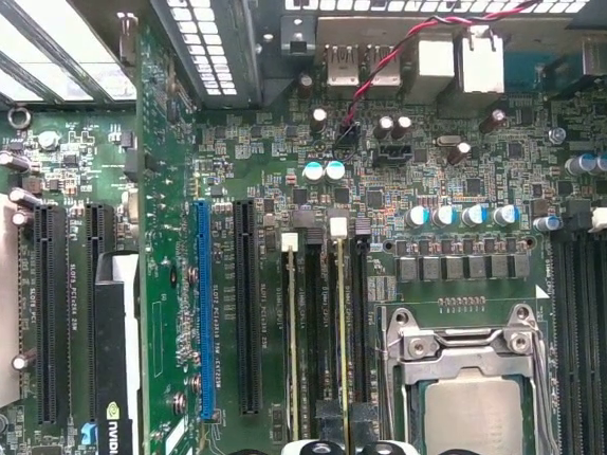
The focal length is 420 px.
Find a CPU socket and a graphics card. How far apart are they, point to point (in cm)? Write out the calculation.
CPU socket: pixel (471, 396), depth ≈ 18.1 cm
Graphics card: pixel (116, 370), depth ≈ 11.2 cm
Gap in the image plane ≈ 12.4 cm
Depth gap = 18.1 - 11.2 = 6.9 cm
Total distance = √(gap in the image plane² + depth gap²) = √(12.4² + 6.9²) = 14.2 cm
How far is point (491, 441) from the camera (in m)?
0.181
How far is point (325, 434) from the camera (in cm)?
13.4
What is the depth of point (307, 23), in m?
0.156
